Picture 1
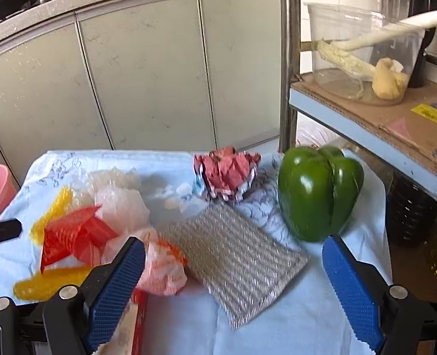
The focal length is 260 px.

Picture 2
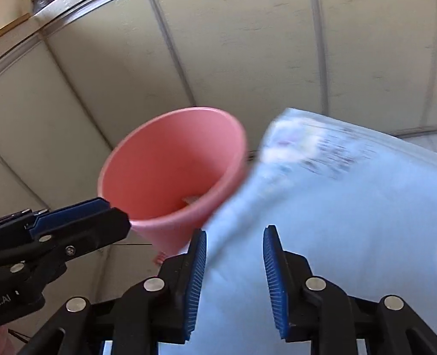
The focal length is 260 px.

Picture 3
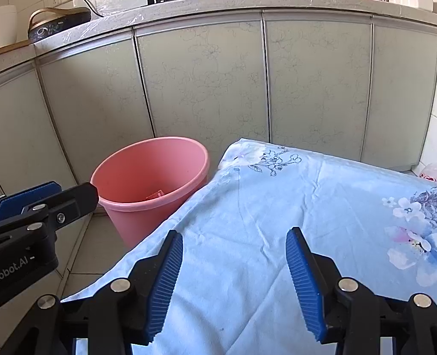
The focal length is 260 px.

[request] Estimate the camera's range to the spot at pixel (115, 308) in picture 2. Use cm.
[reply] 6.9 cm
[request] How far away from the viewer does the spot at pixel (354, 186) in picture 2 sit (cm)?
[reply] 24.8 cm
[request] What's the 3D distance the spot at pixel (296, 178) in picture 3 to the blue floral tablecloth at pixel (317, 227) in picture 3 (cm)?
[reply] 10.2 cm
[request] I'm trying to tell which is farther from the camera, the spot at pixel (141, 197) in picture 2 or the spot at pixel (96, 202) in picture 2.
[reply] the spot at pixel (141, 197) in picture 2
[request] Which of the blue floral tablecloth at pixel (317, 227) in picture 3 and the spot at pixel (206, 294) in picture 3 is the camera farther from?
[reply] the blue floral tablecloth at pixel (317, 227) in picture 3
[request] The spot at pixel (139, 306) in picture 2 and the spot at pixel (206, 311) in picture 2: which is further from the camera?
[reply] the spot at pixel (206, 311) in picture 2
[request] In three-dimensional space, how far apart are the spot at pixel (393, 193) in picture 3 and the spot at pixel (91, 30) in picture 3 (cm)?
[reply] 87.1 cm
